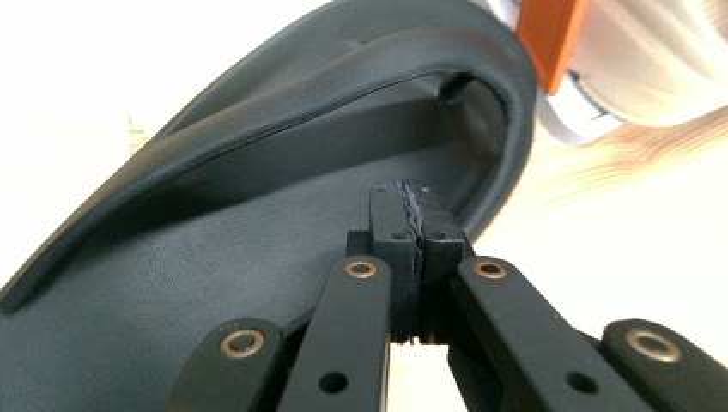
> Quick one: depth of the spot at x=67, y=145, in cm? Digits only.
13.9
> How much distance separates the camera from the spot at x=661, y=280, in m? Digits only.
0.197
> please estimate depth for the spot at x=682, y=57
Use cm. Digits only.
16.9
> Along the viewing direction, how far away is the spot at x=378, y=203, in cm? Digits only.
10.0
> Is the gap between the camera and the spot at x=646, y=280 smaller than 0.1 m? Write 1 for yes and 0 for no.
0
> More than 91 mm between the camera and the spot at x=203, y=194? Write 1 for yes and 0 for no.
1
